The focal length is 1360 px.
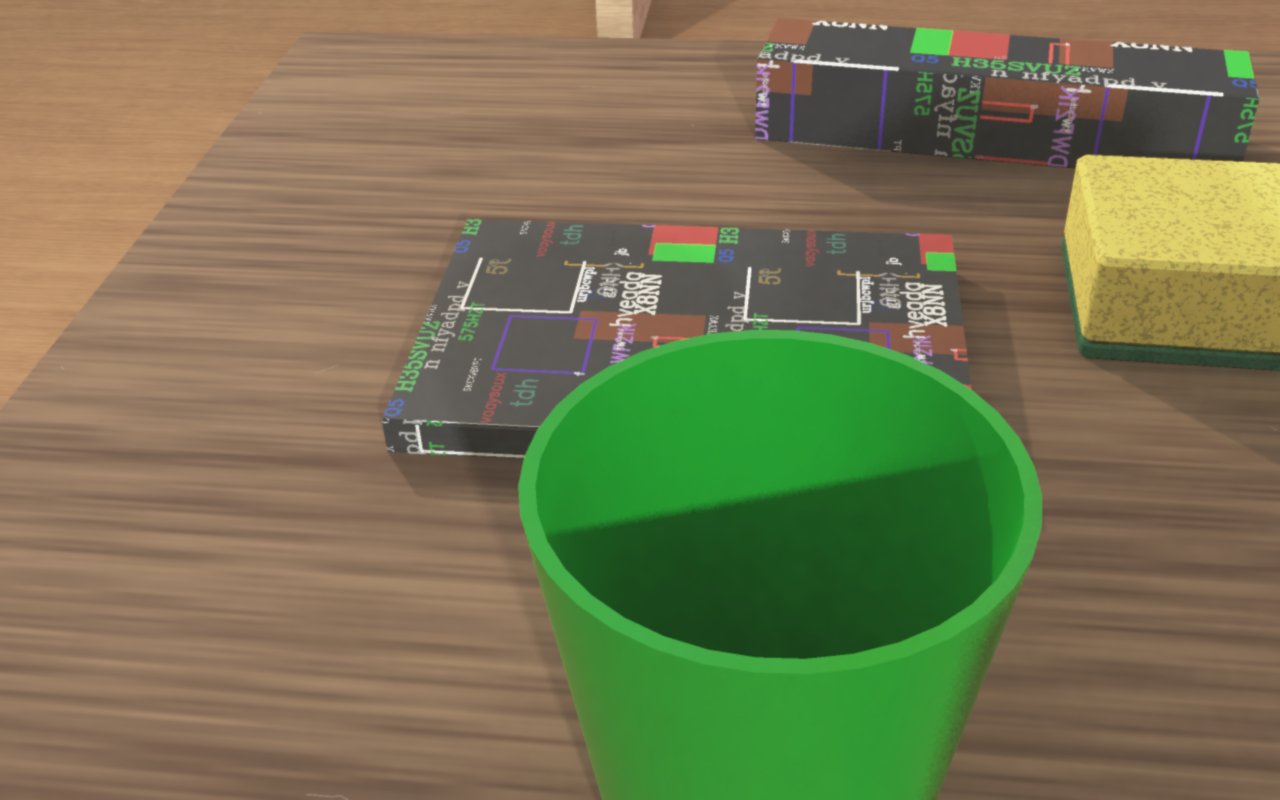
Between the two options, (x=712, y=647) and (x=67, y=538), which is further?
(x=67, y=538)

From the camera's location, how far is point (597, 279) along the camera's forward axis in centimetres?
47.6

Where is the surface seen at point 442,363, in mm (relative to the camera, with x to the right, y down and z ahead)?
(-64, -12, 438)

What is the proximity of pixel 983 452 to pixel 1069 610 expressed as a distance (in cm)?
12.6

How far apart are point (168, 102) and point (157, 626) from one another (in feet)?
8.211

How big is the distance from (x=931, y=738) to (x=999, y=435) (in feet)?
0.184

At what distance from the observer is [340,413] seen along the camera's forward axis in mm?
439

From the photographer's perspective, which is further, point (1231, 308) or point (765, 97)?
point (765, 97)

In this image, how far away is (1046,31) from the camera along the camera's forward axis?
2.802m

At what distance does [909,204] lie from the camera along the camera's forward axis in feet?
1.759

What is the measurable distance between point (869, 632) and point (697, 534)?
44 millimetres

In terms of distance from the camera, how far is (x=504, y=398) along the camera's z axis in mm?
422

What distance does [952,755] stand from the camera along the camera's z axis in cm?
25.6

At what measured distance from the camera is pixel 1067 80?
53.5 centimetres

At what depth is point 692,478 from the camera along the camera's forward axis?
0.290 metres

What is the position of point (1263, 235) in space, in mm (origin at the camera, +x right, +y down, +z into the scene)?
(200, -53, 437)

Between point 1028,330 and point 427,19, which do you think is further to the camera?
point 427,19
